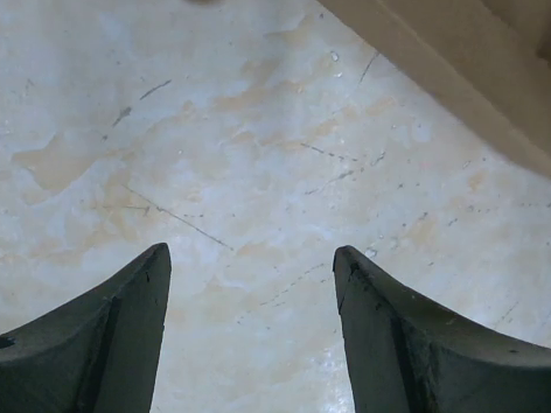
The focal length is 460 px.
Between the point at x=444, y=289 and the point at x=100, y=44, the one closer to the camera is the point at x=100, y=44.
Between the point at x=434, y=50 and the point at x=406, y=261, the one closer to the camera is the point at x=434, y=50.
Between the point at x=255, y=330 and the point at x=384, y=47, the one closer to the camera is the point at x=384, y=47.
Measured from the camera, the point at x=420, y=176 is 0.294 meters away.
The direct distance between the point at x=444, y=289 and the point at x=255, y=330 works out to 0.137 meters.
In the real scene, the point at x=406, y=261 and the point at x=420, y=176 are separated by 0.060 meters, point to point.
